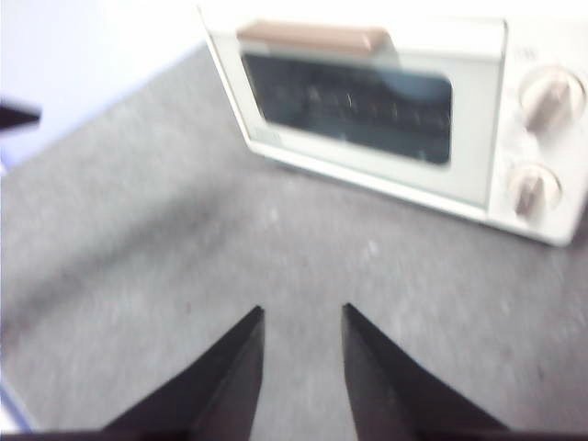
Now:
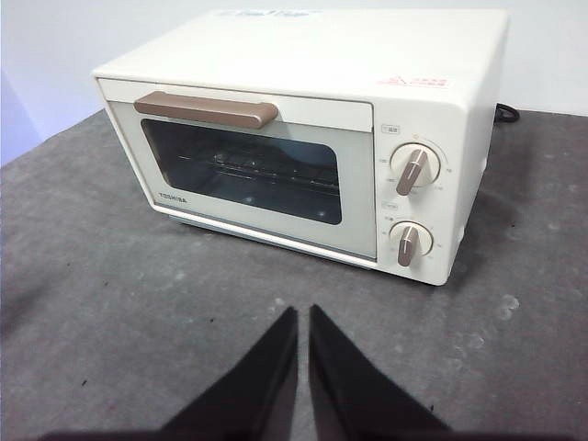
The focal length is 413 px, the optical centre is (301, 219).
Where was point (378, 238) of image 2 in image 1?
[493, 183]
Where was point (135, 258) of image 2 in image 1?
[232, 195]
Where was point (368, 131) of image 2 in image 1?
[497, 58]
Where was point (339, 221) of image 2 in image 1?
[447, 163]
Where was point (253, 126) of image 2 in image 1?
[361, 52]
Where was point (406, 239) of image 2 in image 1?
[528, 185]
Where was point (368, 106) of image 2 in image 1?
[501, 25]
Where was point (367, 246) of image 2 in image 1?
[478, 192]
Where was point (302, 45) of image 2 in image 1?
out of view
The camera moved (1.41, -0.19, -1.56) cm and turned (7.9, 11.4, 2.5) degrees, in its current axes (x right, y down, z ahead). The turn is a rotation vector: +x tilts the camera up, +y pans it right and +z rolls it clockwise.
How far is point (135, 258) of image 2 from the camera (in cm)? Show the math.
Match in image 1: (232, 195)
Lens distortion: small
Corrected for the turn = (232, 195) rotated by (-7.9, -11.4, -2.5) degrees = (143, 258)
Parallax in x = 143 − 135 = 8 px, too small to triangulate
Estimated depth ≈ 49.7 cm
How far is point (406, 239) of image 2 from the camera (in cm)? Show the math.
Match in image 1: (528, 185)
Lens distortion: small
Corrected for the turn = (528, 185) rotated by (-7.9, -11.4, -2.5) degrees = (429, 235)
Parallax in x = 429 − 406 = 23 px
Pixels from centre = 429 − 301 = 128 px
Depth = (focal length × move right − pixels from centre × move ahead) ÷ parallax = (413 × 1.41 − 128 × (-1.56)) ÷ 23 = (582.33 − (-199.68)) ÷ 23 = 782.01 ÷ 23 = 34.0 cm
